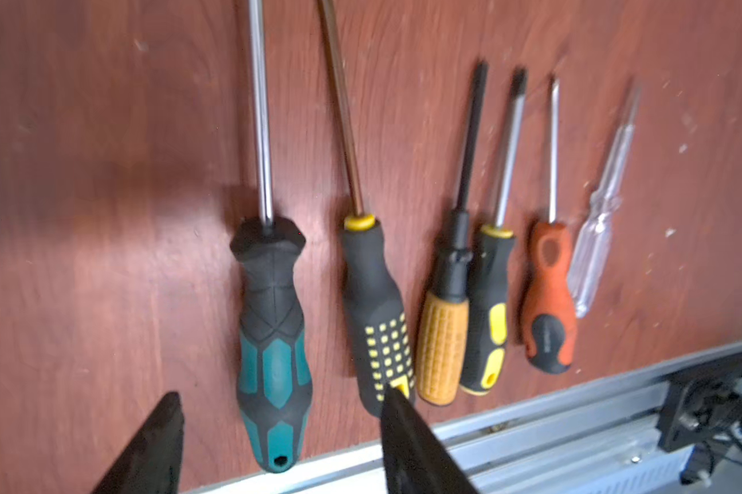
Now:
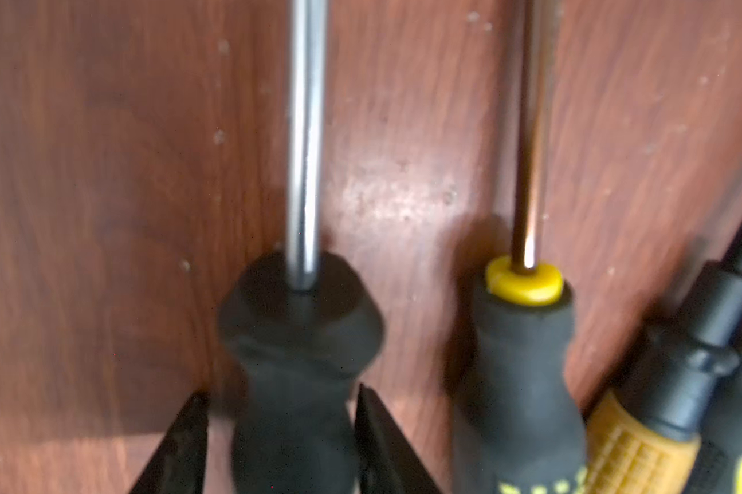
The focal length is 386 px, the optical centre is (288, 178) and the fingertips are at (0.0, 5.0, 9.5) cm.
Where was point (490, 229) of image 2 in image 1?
[344, 201]
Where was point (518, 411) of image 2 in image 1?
[366, 285]
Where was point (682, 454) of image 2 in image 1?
[460, 310]
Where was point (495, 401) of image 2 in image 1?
[355, 284]
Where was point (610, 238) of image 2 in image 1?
[404, 202]
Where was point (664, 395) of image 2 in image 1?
[447, 280]
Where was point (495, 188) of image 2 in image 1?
[342, 181]
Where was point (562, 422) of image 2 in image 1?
[387, 287]
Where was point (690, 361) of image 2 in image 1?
[451, 258]
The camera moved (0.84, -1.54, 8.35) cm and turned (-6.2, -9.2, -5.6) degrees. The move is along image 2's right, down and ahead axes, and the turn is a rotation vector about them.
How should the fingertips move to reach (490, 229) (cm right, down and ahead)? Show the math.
Same point in image 1: (344, 201)
Lens distortion: small
Corrected for the turn = (344, 201) rotated by (6.2, 9.2, 5.6) degrees = (409, 168)
Parallax in x = 409 - 490 = -81 px
Pixels from centre = 409 - 288 = 121 px
Depth = (focal length · move right - pixels from centre · move ahead) / parallax = (386 · 0.84 - 121 · 8.35) / (-81) = (324.24 - 1010.35) / (-81) = -686.11 / (-81) = 8.5 cm
Right of the camera = (x - centre x) · depth / focal length = (490 - 288) · 8.5 / 386 = 4.4 cm
Down from the camera = (y - centre y) · depth / focal length = (229 - 178) · 8.5 / 386 = 1.1 cm
From the fingertips = (right, down, depth) - fingertips = (4.4, 1.1, 8.5) - (0.0, 5.0, 9.5) = (4.4, -3.9, -1.0) cm
Would closing now pinch that exact spot? no
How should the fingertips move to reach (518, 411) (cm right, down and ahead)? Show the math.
Same point in image 1: (366, 285)
Lens distortion: small
Corrected for the turn = (366, 285) rotated by (6.2, 9.2, 5.6) degrees = (421, 255)
Parallax in y = 255 - 411 = -156 px
Pixels from centre = 255 - 178 = 77 px
Depth = (focal length · move down - pixels from centre · move ahead) / parallax = (386 · (-1.54) - 77 · 8.35) / (-156) = (-594.44 - 642.95) / (-156) = -1237.39 / (-156) = 7.9 cm
Right of the camera ≈ 4.8 cm
Down from the camera ≈ 4.5 cm
From the fingertips = (right, down, depth) - fingertips = (4.8, 4.5, 7.9) - (0.0, 5.0, 9.5) = (4.8, -0.5, -1.6) cm
Would closing now pinch that exact spot? maybe
